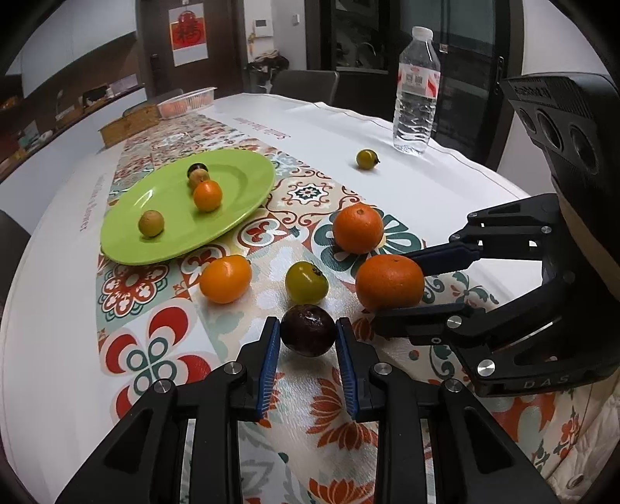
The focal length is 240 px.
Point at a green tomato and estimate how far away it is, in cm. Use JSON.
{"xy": [306, 284], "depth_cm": 14.2}
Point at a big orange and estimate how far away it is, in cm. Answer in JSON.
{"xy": [388, 280], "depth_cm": 12.1}
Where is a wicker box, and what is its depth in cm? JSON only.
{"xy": [143, 119], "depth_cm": 64.0}
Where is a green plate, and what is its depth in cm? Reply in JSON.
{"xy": [244, 175], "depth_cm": 26.0}
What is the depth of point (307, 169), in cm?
28.7
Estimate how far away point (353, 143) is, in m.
0.35
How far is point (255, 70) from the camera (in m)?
1.58
